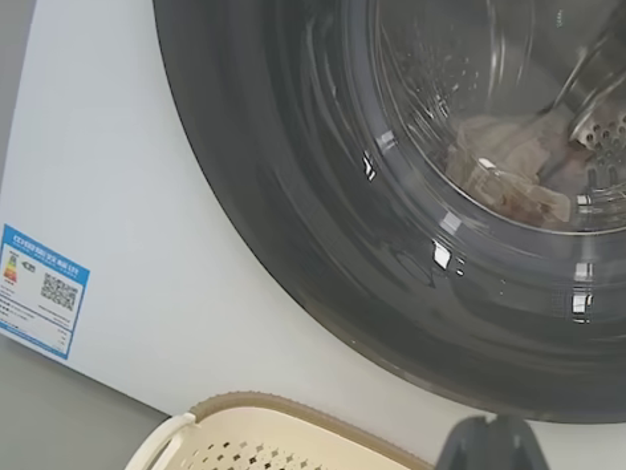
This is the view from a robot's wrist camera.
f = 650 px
Are the camera and pixel x=187, y=343 separated by more than 40 cm? True or false?

true

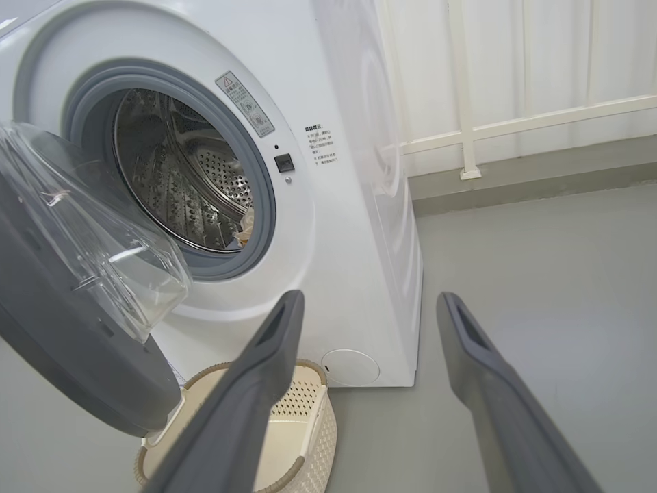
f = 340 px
Are the camera and pixel x=370, y=227 separated by more than 85 cm? True or false?

false

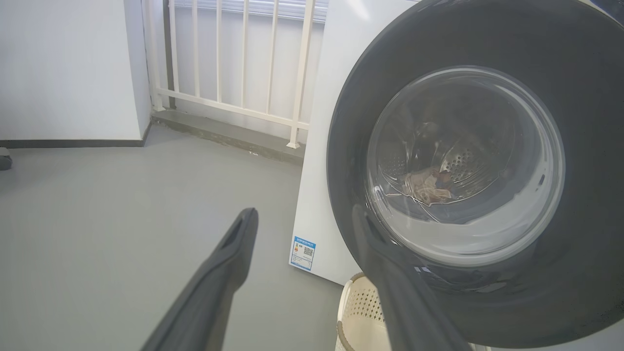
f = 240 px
Are the camera and pixel x=522, y=72 separated by more than 10 cm? True or false?

true

